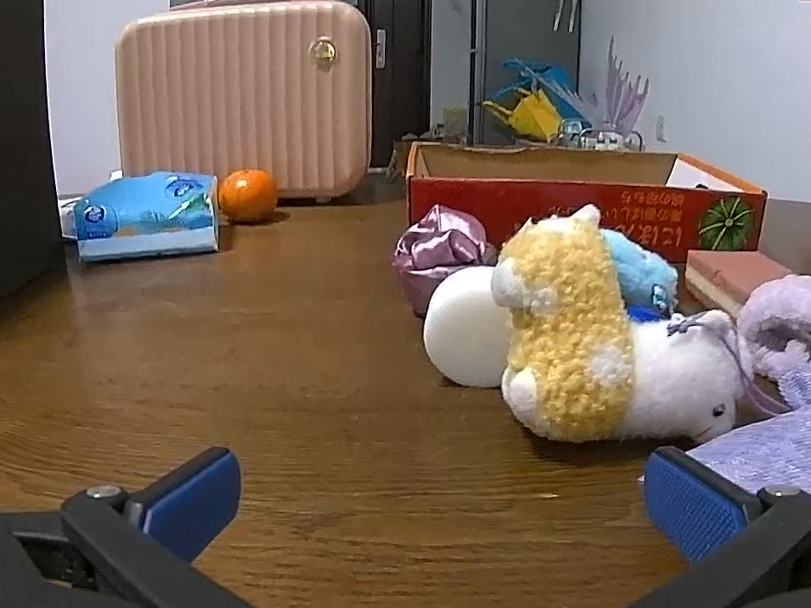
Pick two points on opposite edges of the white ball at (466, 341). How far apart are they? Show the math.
Physical size ≈ 6.3 cm
Edge pixels: (464, 386), (470, 267)
Apparent size = √((470 − 464)² + (386 − 267)²) = 119 px
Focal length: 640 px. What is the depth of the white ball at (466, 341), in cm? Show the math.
Distance = focal length × physical size / apparent size = 640 × 6.3 / 119 = 33.9 cm
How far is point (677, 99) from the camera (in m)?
1.909
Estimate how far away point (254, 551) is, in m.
0.218
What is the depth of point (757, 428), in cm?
22.9
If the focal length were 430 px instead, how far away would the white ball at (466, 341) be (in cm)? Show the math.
Distance = focal length × physical size / apparent size = 430 × 6.3 / 119 = 22.8 cm
